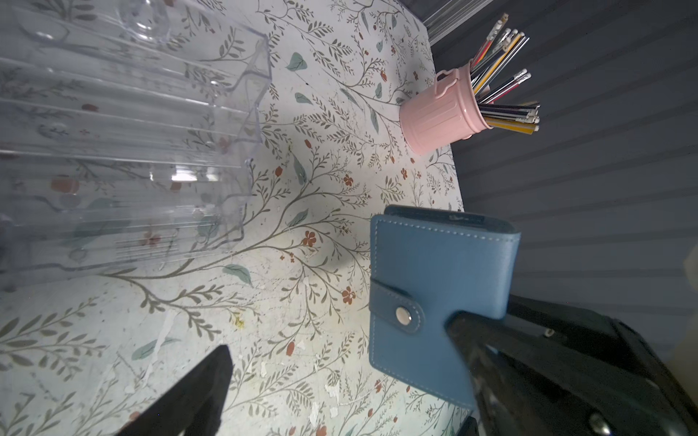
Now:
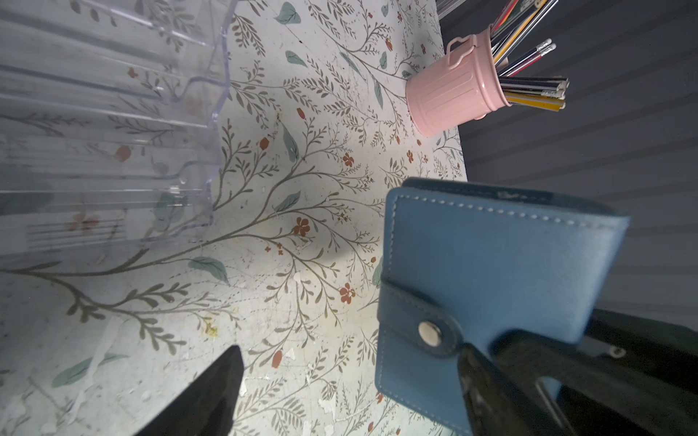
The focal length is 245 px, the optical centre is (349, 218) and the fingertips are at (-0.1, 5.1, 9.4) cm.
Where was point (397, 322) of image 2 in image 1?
[381, 310]
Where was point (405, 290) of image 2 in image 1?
[386, 286]
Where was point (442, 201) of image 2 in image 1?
[406, 224]
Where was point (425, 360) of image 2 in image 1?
[401, 337]
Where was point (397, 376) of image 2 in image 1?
[384, 351]
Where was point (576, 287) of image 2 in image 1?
[496, 280]
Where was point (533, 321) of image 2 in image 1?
[470, 304]
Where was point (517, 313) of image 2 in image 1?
[460, 299]
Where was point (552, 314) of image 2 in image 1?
[481, 299]
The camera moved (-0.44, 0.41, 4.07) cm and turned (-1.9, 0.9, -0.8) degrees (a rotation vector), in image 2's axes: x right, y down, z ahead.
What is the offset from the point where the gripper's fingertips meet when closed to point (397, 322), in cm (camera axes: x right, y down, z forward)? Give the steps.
In image 1: (381, 310)
Lens distortion: small
Without the rotation = (381, 310) rotated by (1.9, -0.9, 0.8) degrees = (376, 301)
Disparity in x = 376 - 397 = -21 px
Pixels from centre = 376 - 349 = 27 px
Depth = (focal length × move right - pixels from centre × move ahead) / disparity = (245 × (-0.44) - 27 × 4.07) / (-21) = (-107.8 - 109.89) / (-21) = -217.69 / (-21) = 10.4 cm
Right of the camera ≈ 2.0 cm
Down from the camera ≈ 4.1 cm
From the fingertips = (right, down, depth) - fingertips = (2.0, 4.1, 10.4) - (-0.1, 5.1, 9.4) = (2.1, -1.0, 1.0) cm
Between the fingers? maybe
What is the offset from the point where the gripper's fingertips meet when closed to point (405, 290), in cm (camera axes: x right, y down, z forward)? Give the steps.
In image 1: (386, 286)
Lens distortion: small
Without the rotation = (386, 286) rotated by (1.9, -0.9, 0.8) degrees = (381, 278)
Disparity in x = 381 - 405 = -24 px
Pixels from centre = 381 - 349 = 32 px
Depth = (focal length × move right - pixels from centre × move ahead) / disparity = (245 × (-0.44) - 32 × 4.07) / (-24) = (-107.8 - 130.24) / (-24) = -238.04 / (-24) = 9.9 cm
Right of the camera ≈ 2.3 cm
Down from the camera ≈ 2.7 cm
From the fingertips = (right, down, depth) - fingertips = (2.3, 2.7, 9.9) - (-0.1, 5.1, 9.4) = (2.4, -2.4, 0.5) cm
Between the fingers? no
